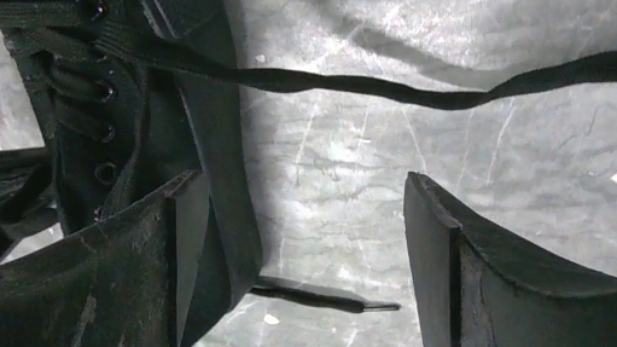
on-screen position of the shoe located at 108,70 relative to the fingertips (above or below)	above
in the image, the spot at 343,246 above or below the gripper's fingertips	below
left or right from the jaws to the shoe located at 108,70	left
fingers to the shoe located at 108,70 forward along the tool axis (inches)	2
